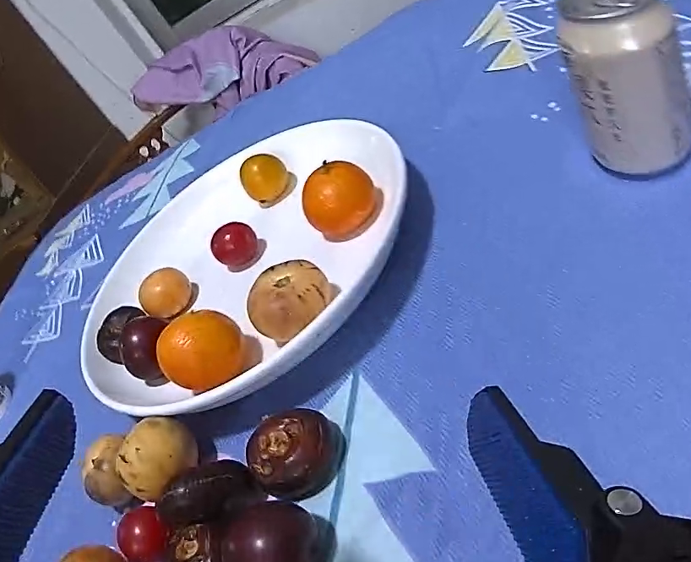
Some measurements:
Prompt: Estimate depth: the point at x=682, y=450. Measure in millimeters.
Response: About 151mm

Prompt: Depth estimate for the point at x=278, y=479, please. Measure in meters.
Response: About 0.212m

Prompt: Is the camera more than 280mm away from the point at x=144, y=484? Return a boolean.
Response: False

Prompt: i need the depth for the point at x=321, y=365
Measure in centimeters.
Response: About 27.3cm

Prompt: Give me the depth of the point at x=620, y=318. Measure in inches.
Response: About 7.9in

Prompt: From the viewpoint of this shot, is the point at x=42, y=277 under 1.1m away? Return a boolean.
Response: True

